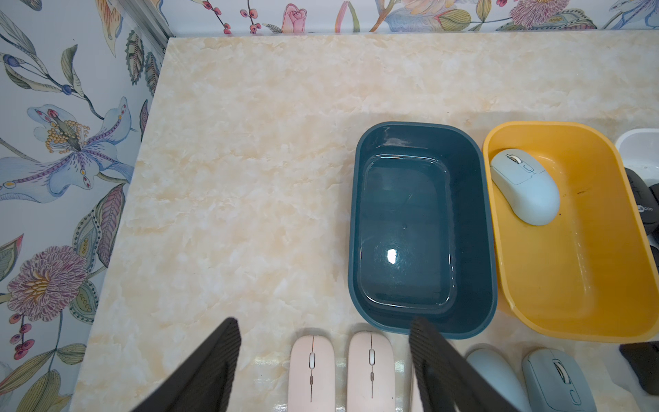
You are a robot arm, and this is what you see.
Seen from the camera, of pixel (416, 17) and the pink mice at (311, 371) the further one is pixel (416, 17).
Comparing pixel (465, 202) with pixel (339, 85), the nearer to the camera is pixel (465, 202).
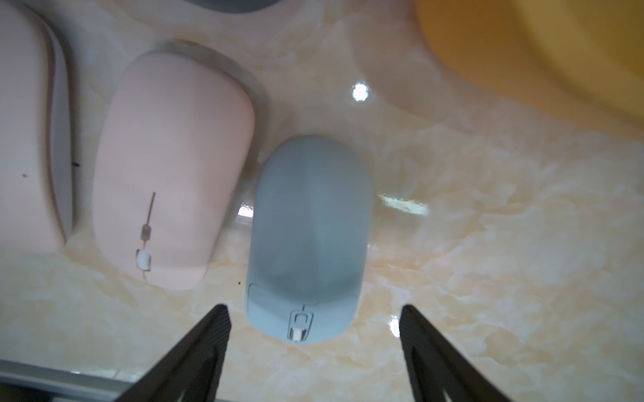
Seen from the camera, of pixel (392, 335) and pixel (298, 194) the further one is pixel (392, 335).
Comparing the mouse at (306, 237) with pixel (77, 313), the nearer to the camera is the mouse at (306, 237).
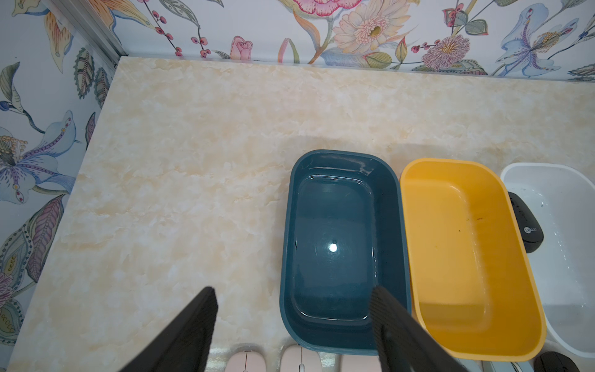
Seen from the camera, of the dark blue bin at (334, 225) and pixel (177, 342) the further one is the dark blue bin at (334, 225).
